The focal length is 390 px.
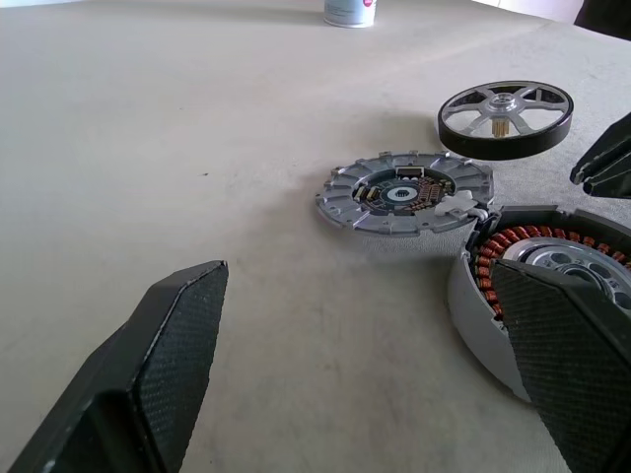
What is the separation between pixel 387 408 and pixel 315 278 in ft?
0.209

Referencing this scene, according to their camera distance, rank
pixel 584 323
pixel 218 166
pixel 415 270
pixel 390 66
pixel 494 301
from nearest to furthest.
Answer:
pixel 584 323 → pixel 494 301 → pixel 415 270 → pixel 218 166 → pixel 390 66

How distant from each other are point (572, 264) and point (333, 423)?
101 millimetres

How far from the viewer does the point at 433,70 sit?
0.360 meters

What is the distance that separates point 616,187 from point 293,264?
0.422 feet

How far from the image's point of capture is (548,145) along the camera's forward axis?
8.06 inches

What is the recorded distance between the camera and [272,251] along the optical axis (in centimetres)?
18.6

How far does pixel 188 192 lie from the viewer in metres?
0.219

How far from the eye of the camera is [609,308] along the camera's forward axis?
6.9 centimetres

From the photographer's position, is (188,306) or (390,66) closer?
(188,306)

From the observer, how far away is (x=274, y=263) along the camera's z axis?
18.0 cm

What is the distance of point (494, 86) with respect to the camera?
24.7cm

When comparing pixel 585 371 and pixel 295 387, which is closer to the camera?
pixel 585 371

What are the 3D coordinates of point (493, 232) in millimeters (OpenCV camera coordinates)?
(72, -3, 156)

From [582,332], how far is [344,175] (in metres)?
0.153

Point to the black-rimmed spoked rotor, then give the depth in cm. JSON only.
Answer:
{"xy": [505, 107], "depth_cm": 22.7}

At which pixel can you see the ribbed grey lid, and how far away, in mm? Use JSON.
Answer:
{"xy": [404, 192], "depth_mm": 196}

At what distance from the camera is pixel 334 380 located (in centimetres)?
13.3

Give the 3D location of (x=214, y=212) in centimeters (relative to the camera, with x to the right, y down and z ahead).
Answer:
(-5.4, -1.4, 20.7)
